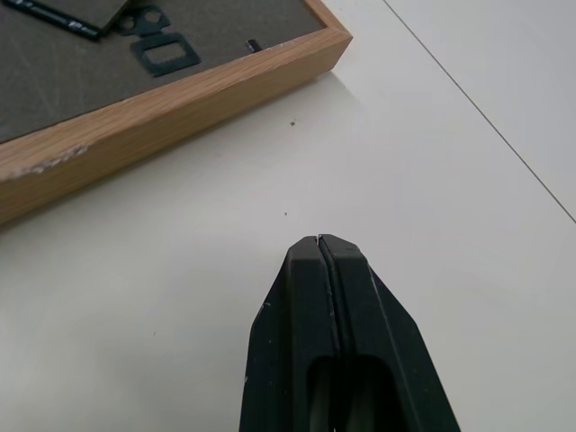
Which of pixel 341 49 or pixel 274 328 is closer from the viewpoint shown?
pixel 274 328

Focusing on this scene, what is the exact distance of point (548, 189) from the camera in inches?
7.77

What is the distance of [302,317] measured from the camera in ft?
0.203

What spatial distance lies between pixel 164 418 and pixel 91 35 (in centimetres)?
12.0

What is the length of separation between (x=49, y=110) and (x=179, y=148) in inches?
1.73

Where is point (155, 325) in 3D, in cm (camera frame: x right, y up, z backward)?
(-3.9, -3.3, -10.8)

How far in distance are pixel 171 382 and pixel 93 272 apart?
0.041 m

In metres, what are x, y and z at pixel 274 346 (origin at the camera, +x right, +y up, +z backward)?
(-0.002, -0.023, -0.062)

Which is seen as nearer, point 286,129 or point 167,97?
point 167,97

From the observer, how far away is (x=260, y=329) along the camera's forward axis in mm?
65

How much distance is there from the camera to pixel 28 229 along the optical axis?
0.347 ft

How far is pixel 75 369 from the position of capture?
97 mm

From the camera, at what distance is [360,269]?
0.071 m

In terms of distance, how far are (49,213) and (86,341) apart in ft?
0.135

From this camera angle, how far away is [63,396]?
94mm

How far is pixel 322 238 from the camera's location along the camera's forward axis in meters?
0.090

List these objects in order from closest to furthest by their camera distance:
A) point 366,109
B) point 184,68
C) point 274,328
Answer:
1. point 274,328
2. point 184,68
3. point 366,109

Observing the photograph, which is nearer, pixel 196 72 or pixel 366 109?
pixel 196 72

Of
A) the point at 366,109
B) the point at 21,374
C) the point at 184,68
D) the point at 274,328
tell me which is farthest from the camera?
the point at 366,109

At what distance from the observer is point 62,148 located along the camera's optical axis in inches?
3.76

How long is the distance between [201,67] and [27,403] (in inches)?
4.47

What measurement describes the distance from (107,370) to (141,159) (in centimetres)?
6.9

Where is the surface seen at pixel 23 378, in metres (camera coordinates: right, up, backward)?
(-0.069, -0.043, -0.093)
